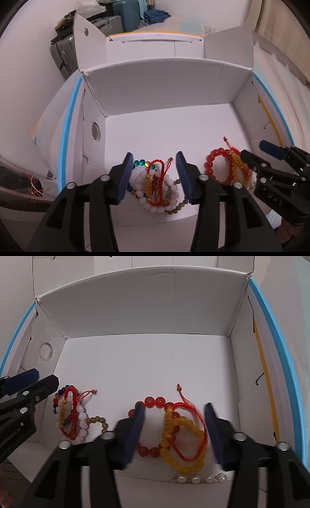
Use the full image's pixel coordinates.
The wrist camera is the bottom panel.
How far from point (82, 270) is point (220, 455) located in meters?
0.446

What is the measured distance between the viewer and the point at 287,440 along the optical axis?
2.75 inches

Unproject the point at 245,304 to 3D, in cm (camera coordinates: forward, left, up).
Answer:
(14.2, -10.8, 9.3)

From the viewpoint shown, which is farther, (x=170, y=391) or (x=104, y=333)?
(x=104, y=333)

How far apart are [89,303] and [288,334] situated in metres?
0.369

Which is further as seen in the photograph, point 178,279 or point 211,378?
point 211,378

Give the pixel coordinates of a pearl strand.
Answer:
(200, 479)

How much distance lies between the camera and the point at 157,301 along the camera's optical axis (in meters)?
0.185

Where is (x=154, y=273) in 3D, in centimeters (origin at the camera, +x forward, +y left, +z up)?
(14.6, 0.5, 12.5)

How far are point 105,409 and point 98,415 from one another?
0.015m

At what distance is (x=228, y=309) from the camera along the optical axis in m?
0.173

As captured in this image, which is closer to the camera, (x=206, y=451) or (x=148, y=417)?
(x=206, y=451)

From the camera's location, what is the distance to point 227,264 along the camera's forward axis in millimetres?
203

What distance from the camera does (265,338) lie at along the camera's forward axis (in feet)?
0.346

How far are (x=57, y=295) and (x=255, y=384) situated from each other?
0.299 meters

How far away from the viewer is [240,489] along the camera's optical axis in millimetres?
38

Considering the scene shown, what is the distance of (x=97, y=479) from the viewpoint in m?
0.048

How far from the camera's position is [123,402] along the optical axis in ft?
0.687
